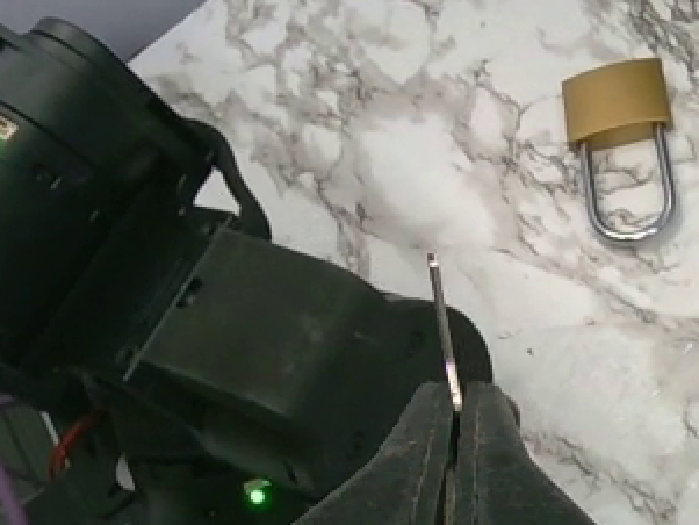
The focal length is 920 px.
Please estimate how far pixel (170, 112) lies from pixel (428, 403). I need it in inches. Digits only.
6.2
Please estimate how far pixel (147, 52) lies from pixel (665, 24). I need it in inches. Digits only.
15.7
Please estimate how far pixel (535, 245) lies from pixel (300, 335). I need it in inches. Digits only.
11.6
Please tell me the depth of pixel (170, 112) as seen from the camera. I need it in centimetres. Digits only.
26.4
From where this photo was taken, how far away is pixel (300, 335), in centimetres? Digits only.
20.2
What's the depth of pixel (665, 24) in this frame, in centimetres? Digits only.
51.2
